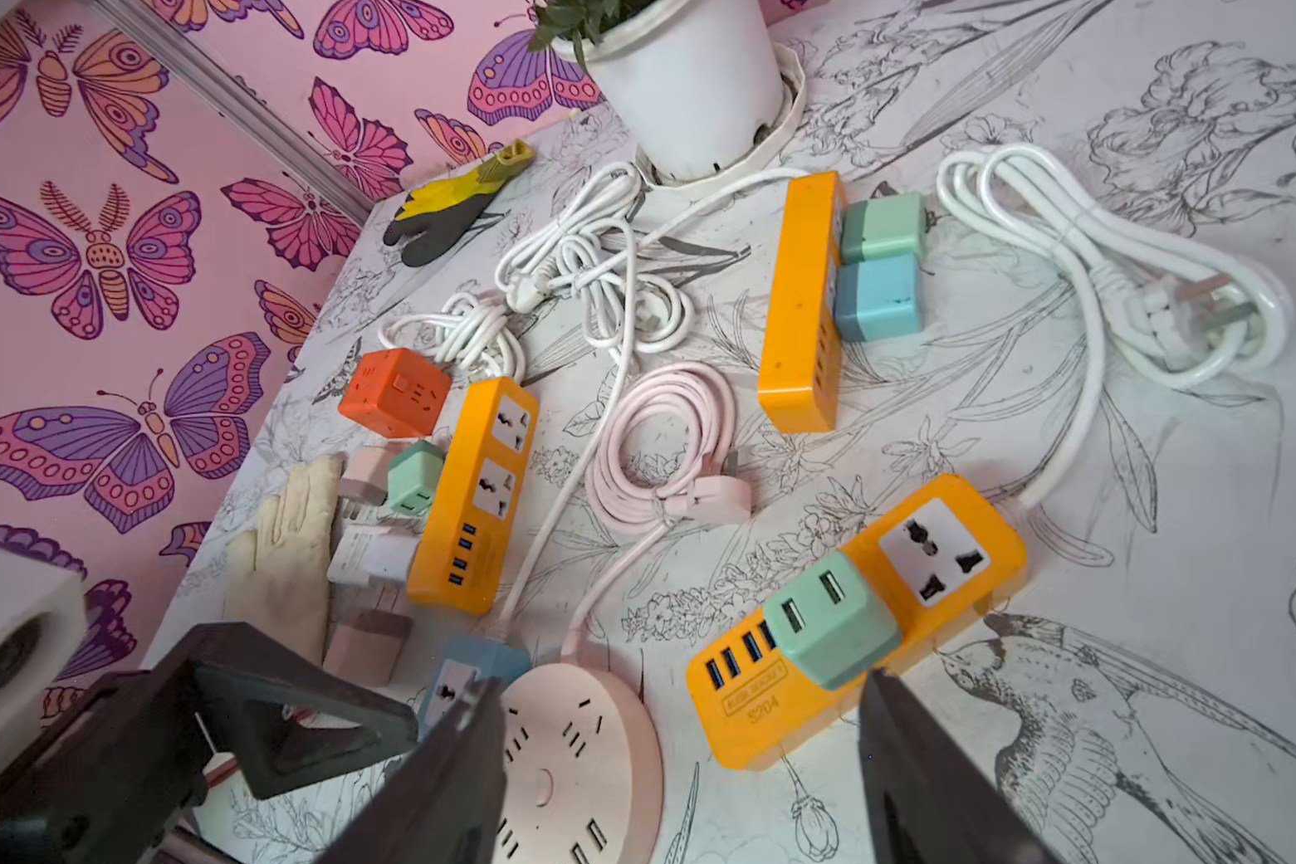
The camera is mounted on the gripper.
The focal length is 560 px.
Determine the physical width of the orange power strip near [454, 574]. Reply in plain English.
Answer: The width of the orange power strip near [454, 574] is 5.6 cm.
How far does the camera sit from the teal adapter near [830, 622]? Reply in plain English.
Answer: The depth of the teal adapter near [830, 622] is 20.6 cm.
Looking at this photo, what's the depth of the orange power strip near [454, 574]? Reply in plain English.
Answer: Seen from the camera, the orange power strip near [454, 574] lies at a depth of 36.9 cm.
